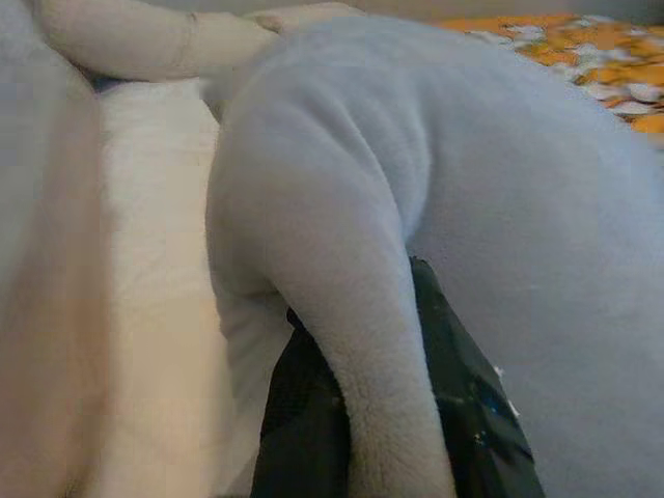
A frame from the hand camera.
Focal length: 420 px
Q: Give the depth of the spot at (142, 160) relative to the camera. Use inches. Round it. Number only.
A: 25
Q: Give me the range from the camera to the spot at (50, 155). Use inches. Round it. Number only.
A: 19
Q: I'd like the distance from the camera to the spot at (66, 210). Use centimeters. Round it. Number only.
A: 45
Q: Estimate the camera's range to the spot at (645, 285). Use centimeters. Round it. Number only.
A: 10
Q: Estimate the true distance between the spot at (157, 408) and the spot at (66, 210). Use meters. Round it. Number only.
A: 0.27
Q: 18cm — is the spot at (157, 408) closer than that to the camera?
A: Nope.
